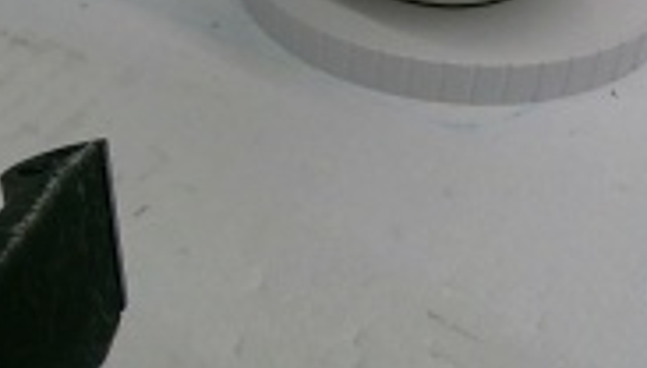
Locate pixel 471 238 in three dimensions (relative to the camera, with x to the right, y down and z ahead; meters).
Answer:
(0.040, 0.015, 0.205)

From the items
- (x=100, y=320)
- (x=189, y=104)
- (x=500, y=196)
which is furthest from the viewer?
(x=189, y=104)

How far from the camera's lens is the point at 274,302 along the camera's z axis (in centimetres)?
19.0

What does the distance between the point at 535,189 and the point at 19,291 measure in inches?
6.53

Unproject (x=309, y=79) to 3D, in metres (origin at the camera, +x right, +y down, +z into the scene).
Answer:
(-0.005, -0.033, 0.252)

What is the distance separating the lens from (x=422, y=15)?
0.835ft

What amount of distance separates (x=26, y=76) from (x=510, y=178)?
0.157 m

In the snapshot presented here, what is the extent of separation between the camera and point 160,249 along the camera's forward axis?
0.661 ft

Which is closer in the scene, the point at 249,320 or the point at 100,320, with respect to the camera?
the point at 100,320

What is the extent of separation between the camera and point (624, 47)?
248 millimetres

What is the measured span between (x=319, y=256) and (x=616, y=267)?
77 millimetres

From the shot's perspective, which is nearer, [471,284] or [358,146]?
[471,284]

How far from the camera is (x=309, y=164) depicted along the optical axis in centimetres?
22.4

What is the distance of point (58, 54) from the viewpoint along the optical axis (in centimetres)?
26.0

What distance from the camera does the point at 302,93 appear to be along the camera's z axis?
24.7cm

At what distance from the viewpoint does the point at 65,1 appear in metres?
0.282

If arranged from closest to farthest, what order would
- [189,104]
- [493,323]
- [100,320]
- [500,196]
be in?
[100,320]
[493,323]
[500,196]
[189,104]

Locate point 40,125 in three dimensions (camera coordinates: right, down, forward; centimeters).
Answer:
(-8.6, -1.7, 23.5)

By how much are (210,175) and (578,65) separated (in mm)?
119

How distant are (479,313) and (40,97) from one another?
0.152 metres

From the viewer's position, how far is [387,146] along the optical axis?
0.754 ft

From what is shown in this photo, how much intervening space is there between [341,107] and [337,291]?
71 millimetres

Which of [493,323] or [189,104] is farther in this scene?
[189,104]
